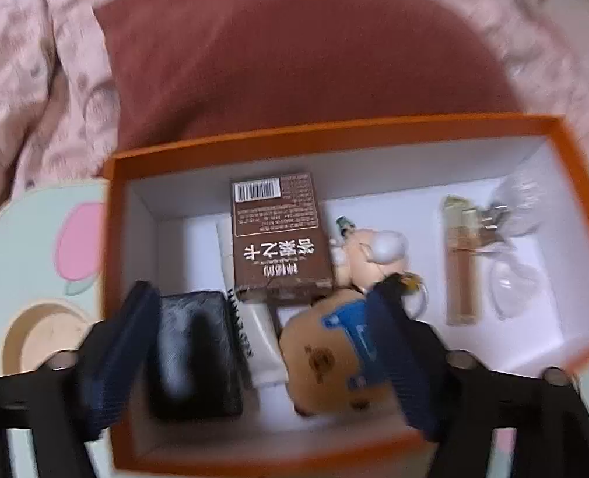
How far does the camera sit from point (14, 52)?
307mm

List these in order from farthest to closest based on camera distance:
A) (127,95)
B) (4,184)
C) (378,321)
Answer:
(4,184) → (127,95) → (378,321)

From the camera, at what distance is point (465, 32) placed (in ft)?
0.632

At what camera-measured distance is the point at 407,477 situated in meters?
0.148

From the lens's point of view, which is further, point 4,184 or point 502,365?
point 4,184

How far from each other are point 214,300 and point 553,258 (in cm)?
19.8

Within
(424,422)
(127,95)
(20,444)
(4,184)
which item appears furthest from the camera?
(4,184)

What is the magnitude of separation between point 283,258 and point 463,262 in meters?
0.099

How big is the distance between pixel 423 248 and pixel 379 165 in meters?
0.056

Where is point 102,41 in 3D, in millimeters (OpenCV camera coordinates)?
(-211, -216, 312)

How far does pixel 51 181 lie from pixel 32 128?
7.8 cm

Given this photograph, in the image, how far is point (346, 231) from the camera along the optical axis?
0.185m

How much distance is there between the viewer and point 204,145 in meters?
0.137

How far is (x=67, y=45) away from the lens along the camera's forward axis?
1.064 ft

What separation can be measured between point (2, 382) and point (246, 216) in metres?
0.119

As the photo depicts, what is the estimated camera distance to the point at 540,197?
18.0 centimetres

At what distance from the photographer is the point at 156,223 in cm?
18.1

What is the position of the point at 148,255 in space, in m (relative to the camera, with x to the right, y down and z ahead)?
(-0.072, 0.009, 0.167)

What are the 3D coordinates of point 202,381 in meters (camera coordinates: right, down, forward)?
(-0.037, 0.061, 0.138)

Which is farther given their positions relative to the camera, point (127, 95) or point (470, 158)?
point (127, 95)

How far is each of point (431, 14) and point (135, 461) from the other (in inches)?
11.10

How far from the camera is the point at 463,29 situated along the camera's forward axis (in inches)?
7.59
